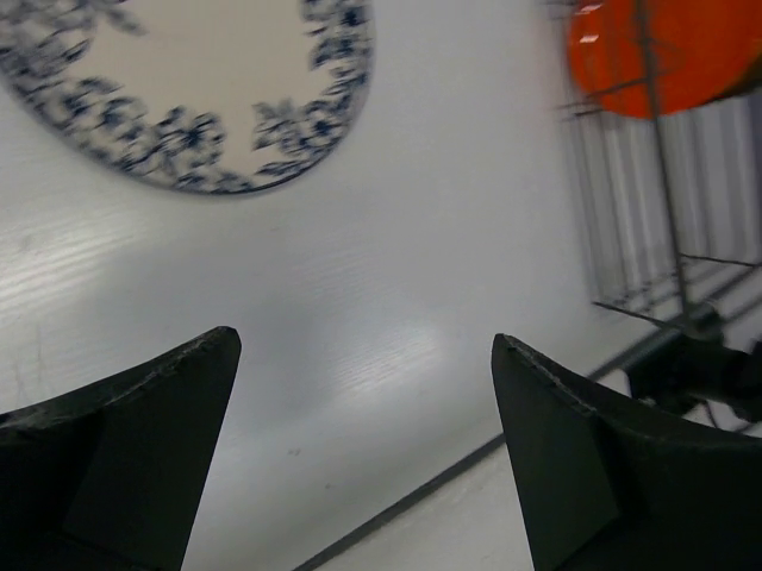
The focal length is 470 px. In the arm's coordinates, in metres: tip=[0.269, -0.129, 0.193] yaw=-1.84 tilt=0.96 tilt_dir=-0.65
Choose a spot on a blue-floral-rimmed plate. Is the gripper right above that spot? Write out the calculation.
Blue-floral-rimmed plate: at (203, 95)
Spot straight below the gripper: (241, 309)
Offset right in the picture ≈ -0.030 m
Offset up in the picture ≈ 0.124 m
Picture right, in the arm's axes = (cos(yaw), sin(yaw)) = (cos(-1.84), sin(-1.84)) = (-0.266, -0.964)
Picture up, in the arm's axes = (-sin(yaw), cos(yaw)) = (0.964, -0.266)
Move = offset right × picture right + offset up × picture up = -0.030 × (-0.266, -0.964) + 0.124 × (0.964, -0.266) = (0.128, -0.004) m
Target = tip + move = (0.269, -0.129) + (0.128, -0.004) = (0.397, -0.133) m
Distance to move = √(0.128² + (-0.004)²) = 0.128 m
Lined up (within 0.02 m)? 0.128 ≥ 0.02, so no
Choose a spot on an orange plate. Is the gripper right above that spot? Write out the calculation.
Orange plate: at (705, 38)
Spot straight below the gripper: (241, 309)
Offset right in the picture ≈ 0.346 m
Offset up in the picture ≈ 0.220 m
Picture right, in the arm's axes = (cos(yaw), sin(yaw)) = (cos(-1.84), sin(-1.84)) = (-0.266, -0.964)
Picture up, in the arm's axes = (-sin(yaw), cos(yaw)) = (0.964, -0.266)
Move = offset right × picture right + offset up × picture up = 0.346 × (-0.266, -0.964) + 0.220 × (0.964, -0.266) = (0.120, -0.392) m
Target = tip + move = (0.269, -0.129) + (0.120, -0.392) = (0.389, -0.521) m
Distance to move = √(0.120² + (-0.392)²) = 0.410 m
Lined up (within 0.02 m)? 0.410 ≥ 0.02, so no
